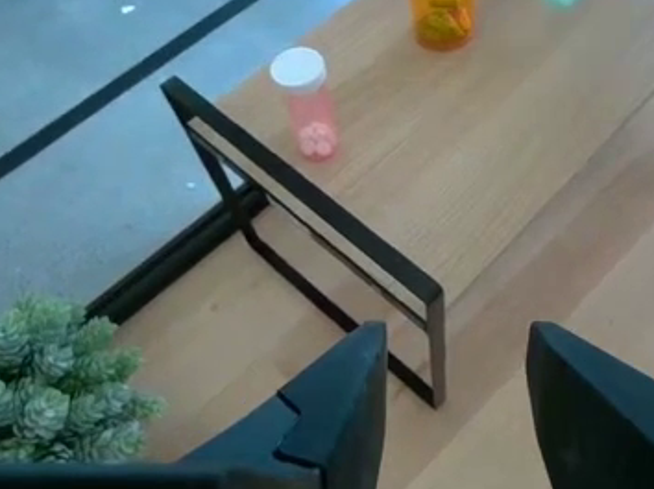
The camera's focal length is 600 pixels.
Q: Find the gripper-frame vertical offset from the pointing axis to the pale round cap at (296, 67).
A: Up 0.042 metres
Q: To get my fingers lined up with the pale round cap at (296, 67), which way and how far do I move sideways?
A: Left 0.060 metres
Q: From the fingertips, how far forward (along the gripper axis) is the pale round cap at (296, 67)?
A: Approx. 0.205 metres
